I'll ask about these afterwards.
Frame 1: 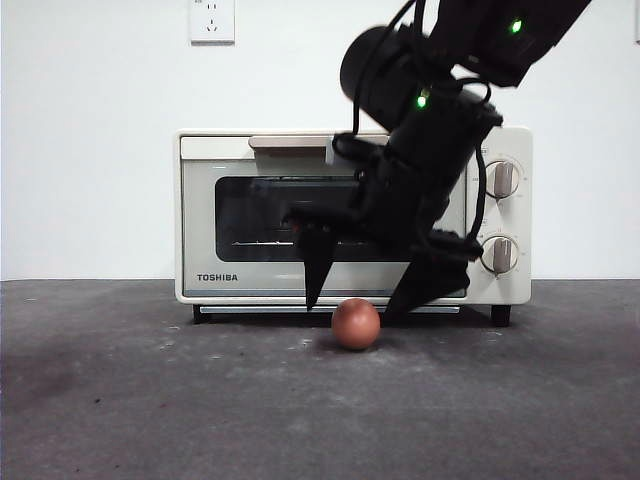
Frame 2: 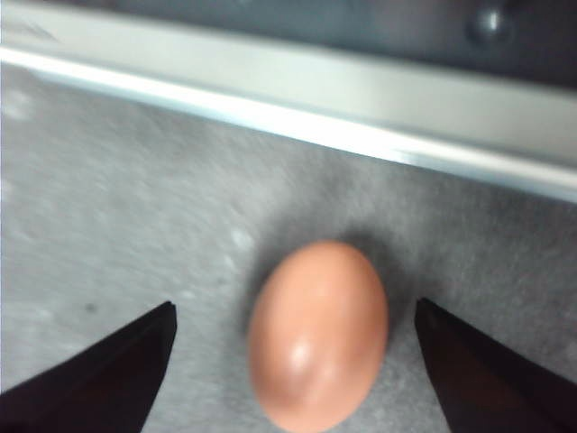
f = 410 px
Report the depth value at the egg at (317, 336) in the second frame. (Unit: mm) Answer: roughly 120 mm
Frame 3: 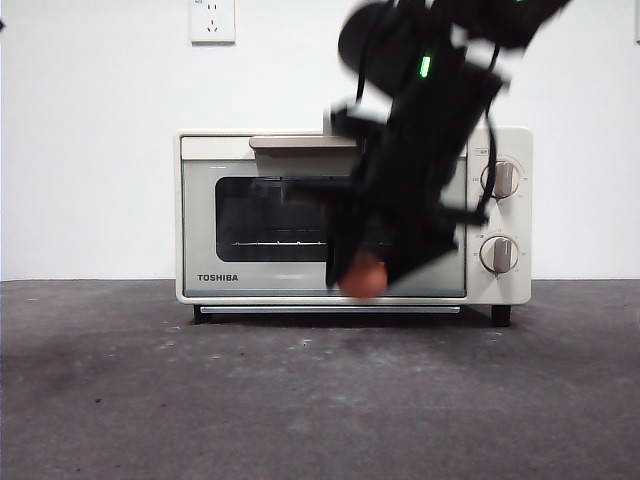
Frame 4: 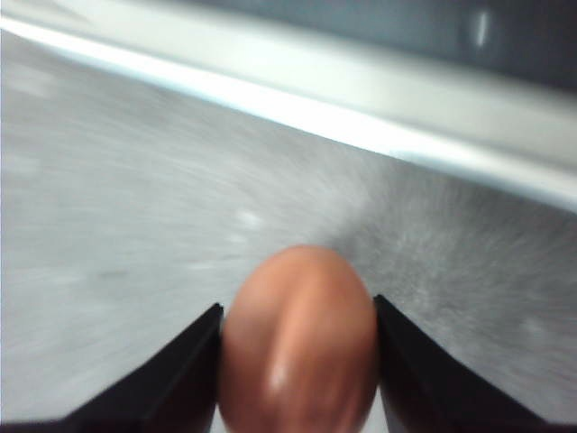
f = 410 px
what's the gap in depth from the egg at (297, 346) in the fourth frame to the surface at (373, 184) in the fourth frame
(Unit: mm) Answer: roughly 93 mm
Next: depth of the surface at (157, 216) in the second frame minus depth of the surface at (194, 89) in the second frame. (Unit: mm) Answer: roughly 24 mm
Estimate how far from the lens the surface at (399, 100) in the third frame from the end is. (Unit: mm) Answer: roughly 116 mm
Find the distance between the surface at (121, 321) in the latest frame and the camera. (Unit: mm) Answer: roughly 182 mm
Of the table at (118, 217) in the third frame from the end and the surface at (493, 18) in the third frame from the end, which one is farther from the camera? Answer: the table at (118, 217) in the third frame from the end
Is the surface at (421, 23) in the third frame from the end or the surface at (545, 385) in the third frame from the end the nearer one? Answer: the surface at (545, 385) in the third frame from the end
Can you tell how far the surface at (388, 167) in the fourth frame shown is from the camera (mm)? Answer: roughly 181 mm
